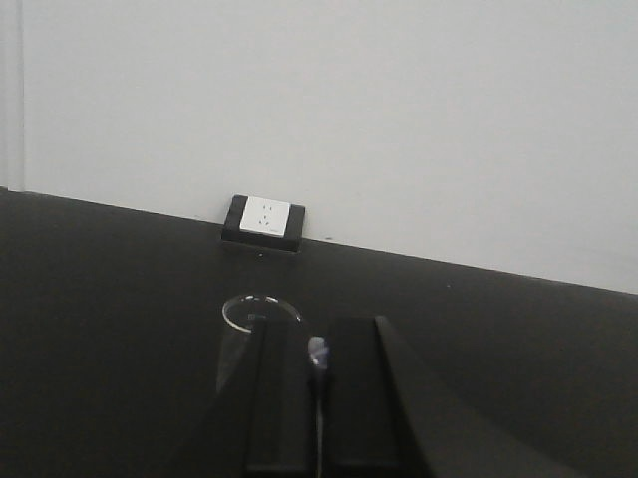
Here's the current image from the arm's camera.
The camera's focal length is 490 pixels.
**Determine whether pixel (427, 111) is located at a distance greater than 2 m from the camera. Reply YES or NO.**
NO

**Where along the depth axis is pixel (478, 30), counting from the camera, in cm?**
86.8 cm

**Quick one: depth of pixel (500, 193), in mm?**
958 mm

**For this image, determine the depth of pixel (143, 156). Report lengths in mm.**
956 mm

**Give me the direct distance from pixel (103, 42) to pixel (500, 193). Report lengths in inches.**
31.1 in

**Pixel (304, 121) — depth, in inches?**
36.5 in

